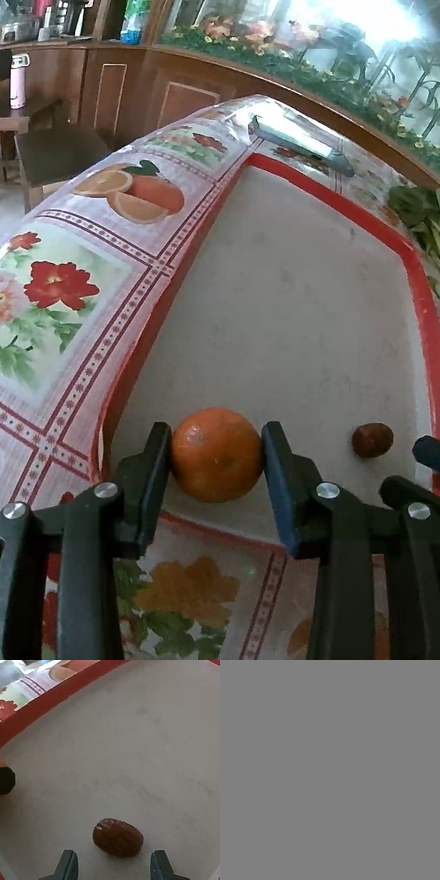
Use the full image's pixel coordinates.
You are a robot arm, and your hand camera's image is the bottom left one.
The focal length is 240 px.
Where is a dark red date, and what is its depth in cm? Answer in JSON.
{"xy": [118, 837], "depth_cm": 13.4}
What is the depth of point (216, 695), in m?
0.218
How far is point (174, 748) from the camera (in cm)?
18.5
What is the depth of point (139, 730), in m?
0.199
